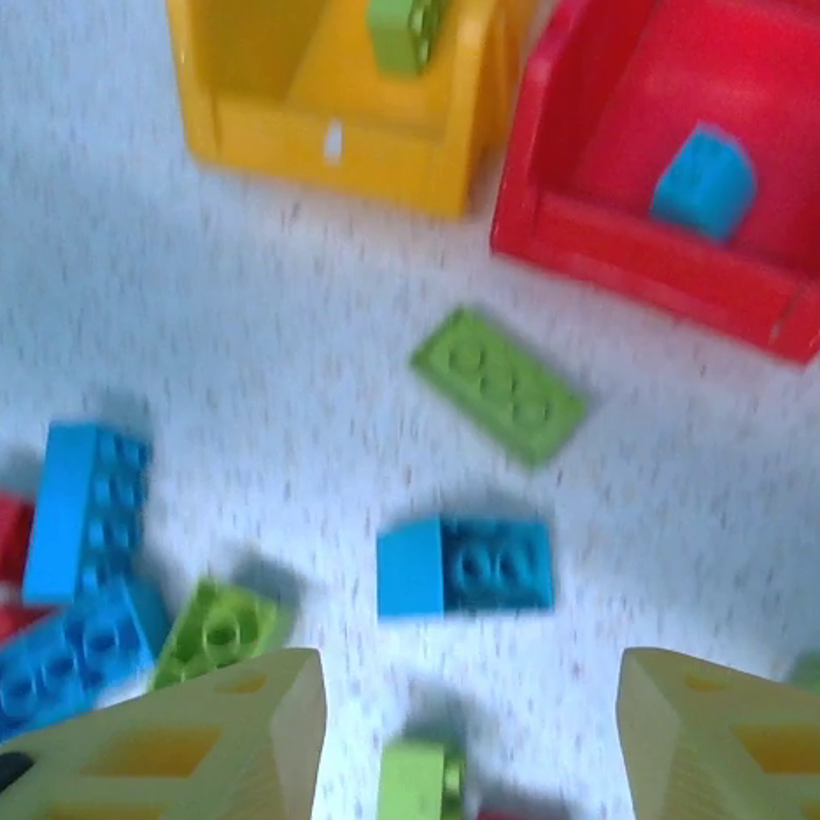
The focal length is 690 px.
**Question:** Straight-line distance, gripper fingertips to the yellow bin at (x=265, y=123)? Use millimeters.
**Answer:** 242 millimeters.

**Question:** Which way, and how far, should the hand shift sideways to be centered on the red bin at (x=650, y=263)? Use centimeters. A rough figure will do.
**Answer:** Best guess: 6 centimeters right.

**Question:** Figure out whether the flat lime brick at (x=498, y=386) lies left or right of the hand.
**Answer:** Pretty sure it's right.

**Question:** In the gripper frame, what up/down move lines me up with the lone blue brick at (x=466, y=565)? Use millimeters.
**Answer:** It's 68 millimeters down.

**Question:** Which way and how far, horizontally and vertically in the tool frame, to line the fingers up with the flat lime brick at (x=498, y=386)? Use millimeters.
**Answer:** Shift 12 millimeters right and 29 millimeters down.

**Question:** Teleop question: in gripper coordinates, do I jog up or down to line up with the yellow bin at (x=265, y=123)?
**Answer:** Go up.

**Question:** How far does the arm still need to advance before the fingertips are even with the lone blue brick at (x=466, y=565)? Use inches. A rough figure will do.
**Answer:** Roughly 4 inches ahead of the tips.

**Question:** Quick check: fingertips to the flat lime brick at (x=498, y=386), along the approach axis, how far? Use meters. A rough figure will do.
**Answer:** It's 0.17 meters.

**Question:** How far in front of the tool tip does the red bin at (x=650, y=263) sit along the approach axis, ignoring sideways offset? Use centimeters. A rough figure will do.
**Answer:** Still 17 centimeters.

